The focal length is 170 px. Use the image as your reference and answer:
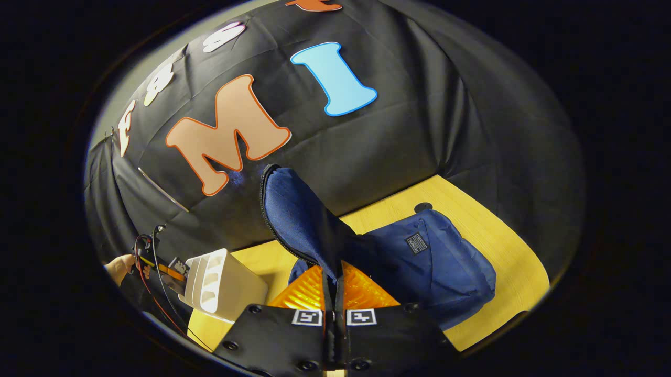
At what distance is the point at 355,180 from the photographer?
527mm

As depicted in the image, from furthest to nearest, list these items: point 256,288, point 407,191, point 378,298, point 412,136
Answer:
point 407,191 → point 412,136 → point 256,288 → point 378,298

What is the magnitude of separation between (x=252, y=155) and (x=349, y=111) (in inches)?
12.29

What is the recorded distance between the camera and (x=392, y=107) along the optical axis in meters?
0.41

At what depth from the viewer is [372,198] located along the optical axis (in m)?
0.58

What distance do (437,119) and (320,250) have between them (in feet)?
1.91

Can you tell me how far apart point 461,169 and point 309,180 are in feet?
2.02

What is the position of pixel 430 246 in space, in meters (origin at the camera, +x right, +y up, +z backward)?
(0.175, -0.113, -0.259)

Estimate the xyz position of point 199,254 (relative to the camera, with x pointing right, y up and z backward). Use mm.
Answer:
(-694, -356, -590)

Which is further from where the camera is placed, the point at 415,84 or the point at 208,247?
the point at 208,247

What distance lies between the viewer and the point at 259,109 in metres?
0.37

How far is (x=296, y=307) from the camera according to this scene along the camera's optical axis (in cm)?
7.2

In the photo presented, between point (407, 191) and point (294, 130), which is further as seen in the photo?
point (407, 191)

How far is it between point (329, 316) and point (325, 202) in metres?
0.50

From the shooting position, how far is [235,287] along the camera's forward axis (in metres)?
0.30

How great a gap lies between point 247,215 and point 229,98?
1.524 feet

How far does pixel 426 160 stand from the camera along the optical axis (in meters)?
0.52

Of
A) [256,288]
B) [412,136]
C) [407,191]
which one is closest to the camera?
[256,288]

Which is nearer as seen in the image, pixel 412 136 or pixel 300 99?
pixel 300 99

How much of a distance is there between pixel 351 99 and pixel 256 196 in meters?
0.45

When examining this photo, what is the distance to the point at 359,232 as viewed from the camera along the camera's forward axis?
1.626 feet

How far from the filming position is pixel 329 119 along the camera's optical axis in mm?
416

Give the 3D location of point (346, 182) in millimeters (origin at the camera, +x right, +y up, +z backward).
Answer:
(36, 38, -528)
